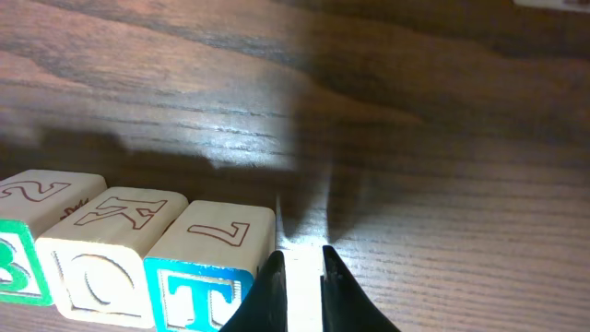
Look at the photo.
How far off is pixel (453, 72) from whoever took this picture?
A. 40mm
B. 79mm
C. 10mm
D. 20mm
-> B
Give me the depth of pixel (471, 167).
A. 154mm
B. 88mm
-> B
how far is pixel (471, 167) from pixel (26, 180) in real life
A. 304mm
B. 144mm
-> B
How far is pixel (127, 101) from where the picture was taken?
A. 431mm
B. 94mm
C. 201mm
D. 44mm
-> B
Depth to pixel (404, 182), please.
A. 162mm
B. 92mm
C. 52mm
D. 287mm
-> B
Tell me the distance from the viewpoint to pixel (398, 42).
A. 354mm
B. 78mm
C. 37mm
D. 166mm
-> B
For this image, determine the depth of pixel (26, 180).
A. 184mm
B. 101mm
C. 55mm
D. 30mm
-> B
